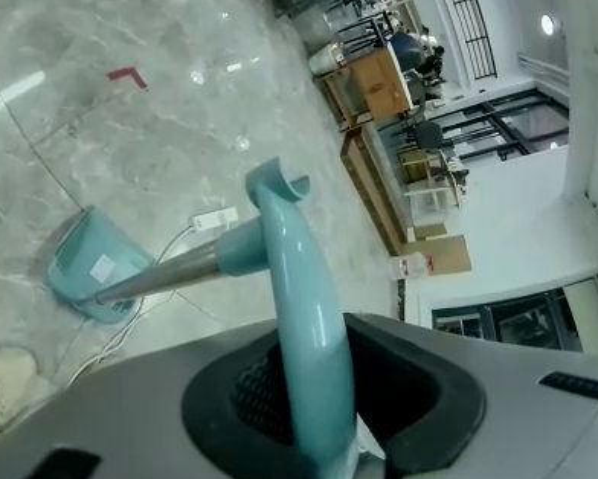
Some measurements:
camera-to-pixel [272, 75] distance (centimeters): 125
camera-to-pixel [163, 331] distance (centimeters): 63
depth reading for pixel [353, 130] (centimeters): 216
pixel [398, 315] depth estimate (centimeters): 268
camera depth of pixel [278, 122] (centimeters): 125
pixel [423, 266] range from camera (centimeters): 242
depth reading for pixel [135, 95] (centimeters): 59
